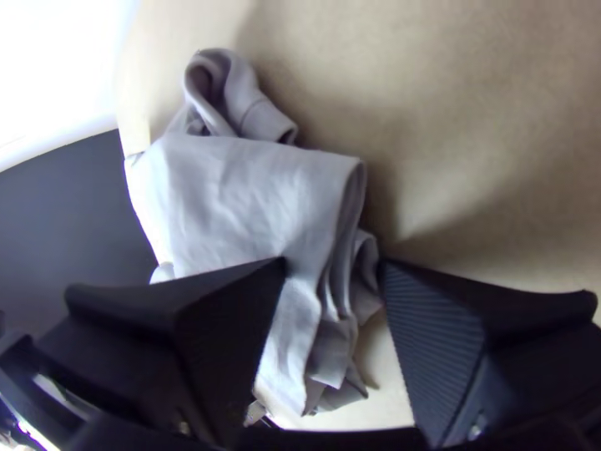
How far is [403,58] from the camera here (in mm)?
69

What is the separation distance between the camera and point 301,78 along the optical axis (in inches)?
3.94

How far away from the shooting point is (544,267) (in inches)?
2.45

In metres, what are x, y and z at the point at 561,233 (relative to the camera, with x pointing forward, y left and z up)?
(0.055, -0.072, -0.005)

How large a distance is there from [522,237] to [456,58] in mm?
55

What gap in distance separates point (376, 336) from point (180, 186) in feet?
0.38

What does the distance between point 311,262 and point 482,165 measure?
62 mm

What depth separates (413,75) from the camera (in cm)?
7.0

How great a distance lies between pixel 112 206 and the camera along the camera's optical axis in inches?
50.63

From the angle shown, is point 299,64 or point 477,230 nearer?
point 477,230

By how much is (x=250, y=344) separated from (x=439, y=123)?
84 millimetres

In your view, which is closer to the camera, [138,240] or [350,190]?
[350,190]

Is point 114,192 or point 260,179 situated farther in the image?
point 114,192

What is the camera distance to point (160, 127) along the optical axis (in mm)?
244

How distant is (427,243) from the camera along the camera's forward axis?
91 millimetres

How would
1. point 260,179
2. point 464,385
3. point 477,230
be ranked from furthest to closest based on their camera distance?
point 260,179 → point 477,230 → point 464,385

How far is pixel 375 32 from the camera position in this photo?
71 millimetres

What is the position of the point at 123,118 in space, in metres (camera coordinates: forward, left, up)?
(0.392, 0.306, 0.167)

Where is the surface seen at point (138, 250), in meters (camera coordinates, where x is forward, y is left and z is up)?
(1.419, 0.902, -0.165)

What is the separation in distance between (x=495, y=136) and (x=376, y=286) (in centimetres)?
6.8

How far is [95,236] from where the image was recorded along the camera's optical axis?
123.4cm

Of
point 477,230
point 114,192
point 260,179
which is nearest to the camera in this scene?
point 477,230

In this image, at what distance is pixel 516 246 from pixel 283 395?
0.14m
